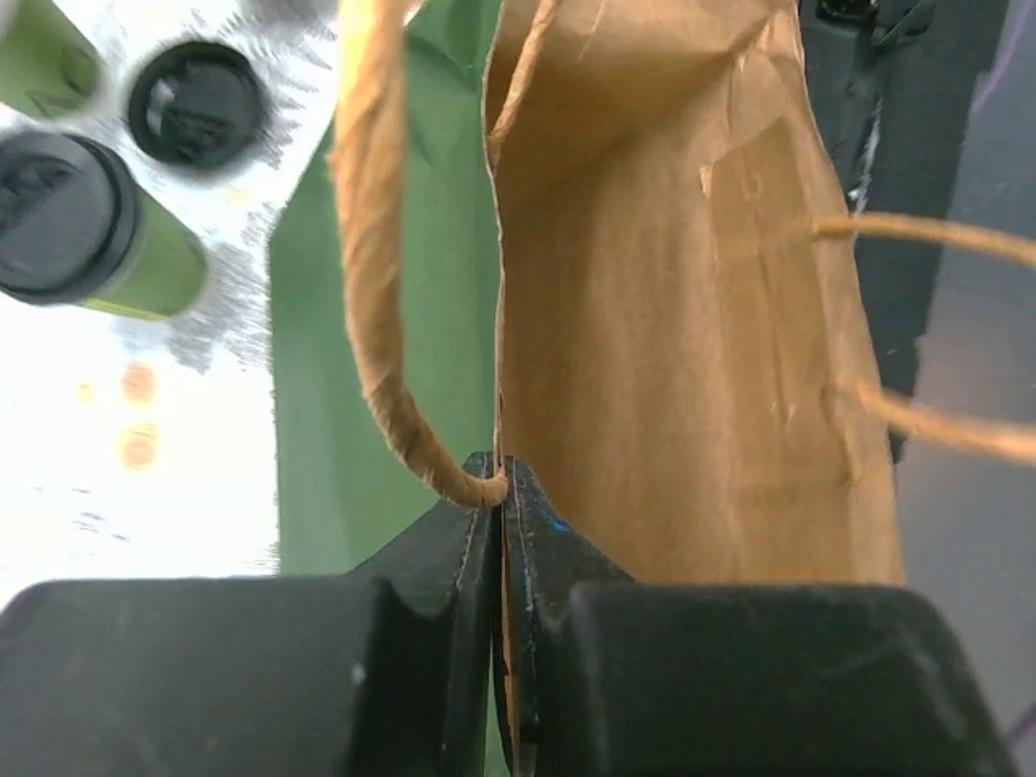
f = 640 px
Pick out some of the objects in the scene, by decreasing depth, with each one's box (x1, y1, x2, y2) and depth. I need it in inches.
black round lid: [128, 42, 264, 170], 16.8 in
green jar: [0, 0, 102, 118], 15.2 in
black round lid: [0, 131, 139, 304], 12.1 in
green jar: [0, 131, 207, 321], 12.0 in

